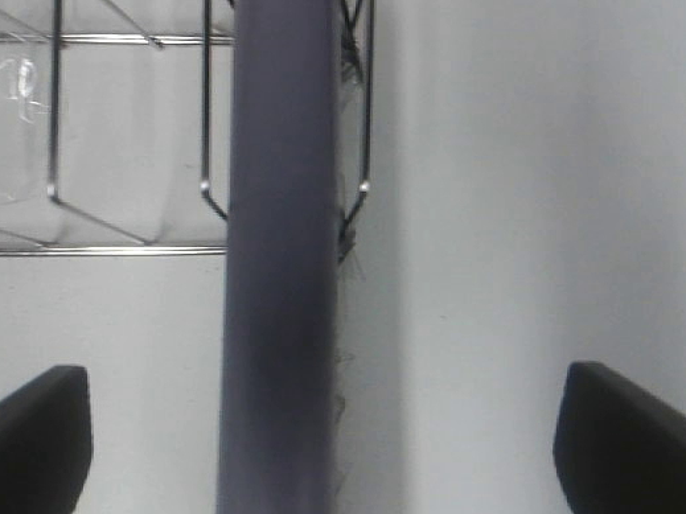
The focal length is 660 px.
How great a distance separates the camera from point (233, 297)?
158mm

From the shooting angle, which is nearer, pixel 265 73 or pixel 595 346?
pixel 265 73

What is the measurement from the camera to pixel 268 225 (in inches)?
6.16

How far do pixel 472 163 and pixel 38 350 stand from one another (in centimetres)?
18.3

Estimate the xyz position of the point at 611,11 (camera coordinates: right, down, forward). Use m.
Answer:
(0.107, -0.098, 0.267)

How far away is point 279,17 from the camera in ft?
0.530

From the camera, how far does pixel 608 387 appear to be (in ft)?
0.353

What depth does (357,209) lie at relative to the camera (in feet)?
0.846

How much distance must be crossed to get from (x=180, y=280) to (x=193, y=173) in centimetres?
4.2

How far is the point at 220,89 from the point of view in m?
0.259

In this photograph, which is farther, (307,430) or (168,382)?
(168,382)

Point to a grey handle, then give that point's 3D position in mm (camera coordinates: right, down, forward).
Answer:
(280,276), at (-15, 5, 155)

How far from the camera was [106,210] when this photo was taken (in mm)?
256

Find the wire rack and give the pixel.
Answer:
(54, 143)

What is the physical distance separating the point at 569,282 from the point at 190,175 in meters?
0.154

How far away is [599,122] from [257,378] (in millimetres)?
185

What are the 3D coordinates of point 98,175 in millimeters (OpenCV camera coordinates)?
(-96, -32, 256)

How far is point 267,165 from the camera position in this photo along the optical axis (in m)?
0.158
